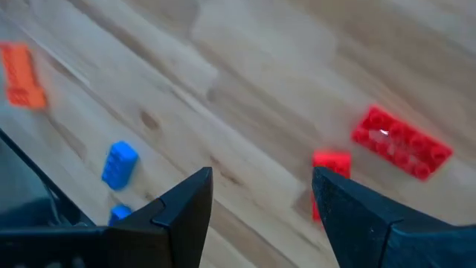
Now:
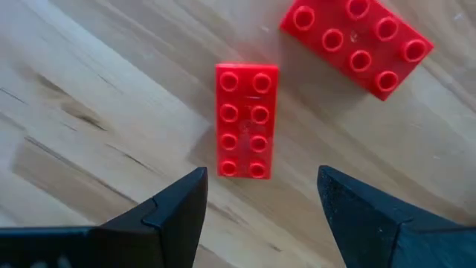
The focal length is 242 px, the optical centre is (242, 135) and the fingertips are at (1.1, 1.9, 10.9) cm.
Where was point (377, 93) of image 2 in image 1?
[417, 179]
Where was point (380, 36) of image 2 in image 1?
[413, 148]
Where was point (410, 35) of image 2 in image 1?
[434, 148]
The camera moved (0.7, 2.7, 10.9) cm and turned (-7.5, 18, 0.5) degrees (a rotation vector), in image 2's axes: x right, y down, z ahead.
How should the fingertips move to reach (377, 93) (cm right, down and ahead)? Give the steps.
Match in image 1: (417, 179)
Lens distortion: small
Corrected for the turn = (417, 179) rotated by (7.5, -18, -0.5) degrees = (319, 142)
Shift in x = 319 - 377 = -58 px
Pixels from centre = 319 - 242 = 77 px
Depth = (focal length · move right - pixels from centre · move ahead) / shift = (242 · 0.7 - 77 · 10.9) / (-58) = (169.4 - 839.3) / (-58) = -669.9 / (-58) = 11.5 cm
Right of the camera = (x - centre x) · depth / focal length = (377 - 242) · 11.5 / 242 = 6.4 cm
Down from the camera = (y - centre y) · depth / focal length = (93 - 135) · 11.5 / 242 = -2.0 cm
From the fingertips = (right, down, depth) - fingertips = (6.4, -2.0, 11.5) - (1.1, 1.9, 10.9) = (5.3, -3.9, 0.6) cm
Between the fingers? no
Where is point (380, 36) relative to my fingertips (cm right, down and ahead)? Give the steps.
Match in image 1: (413, 148)
Lens distortion: small
Corrected for the turn = (413, 148) rotated by (7.5, -18, -0.5) degrees = (317, 115)
Shift in y = 115 - 36 = 79 px
Pixels from centre = 115 - 135 = -20 px
Depth = (focal length · move down - pixels from centre · move ahead) / shift = (242 · 2.7 - (-20) · 10.9) / 79 = (653.4 - (-218)) / 79 = 871.4 / 79 = 11.0 cm
Right of the camera = (x - centre x) · depth / focal length = (380 - 242) · 11.0 / 242 = 6.3 cm
Down from the camera = (y - centre y) · depth / focal length = (36 - 135) · 11.0 / 242 = -4.5 cm
From the fingertips = (right, down, depth) - fingertips = (6.3, -4.5, 11.0) - (1.1, 1.9, 10.9) = (5.2, -6.4, 0.1) cm
Between the fingers? no
